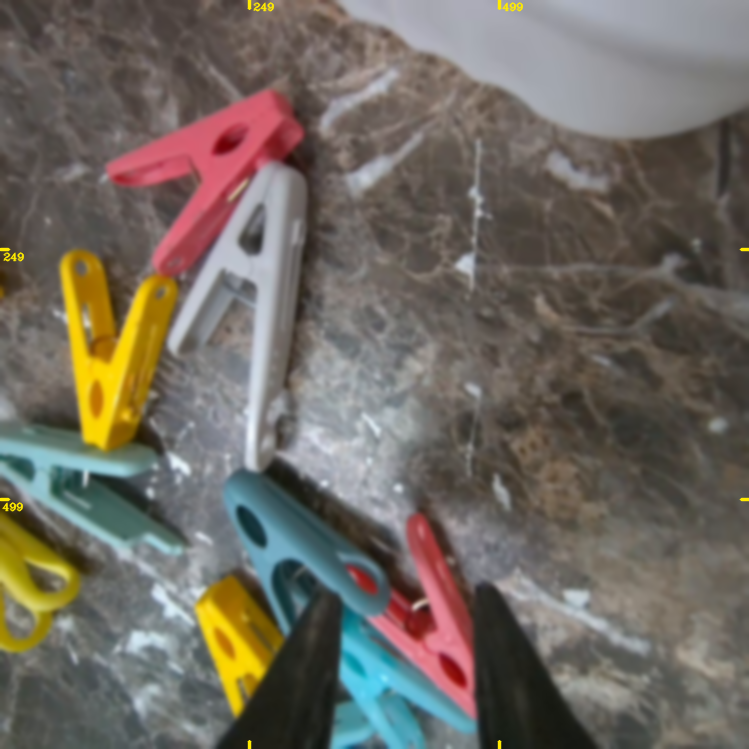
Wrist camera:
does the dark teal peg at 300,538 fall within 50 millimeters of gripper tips Yes.
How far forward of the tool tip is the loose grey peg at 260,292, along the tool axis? Roughly 43 millimeters.
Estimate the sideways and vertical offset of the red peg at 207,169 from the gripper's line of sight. Left by 52 millimeters and up by 83 millimeters.
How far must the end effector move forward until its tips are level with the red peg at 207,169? Roughly 56 millimeters.
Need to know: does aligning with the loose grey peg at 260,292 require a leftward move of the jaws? Yes.
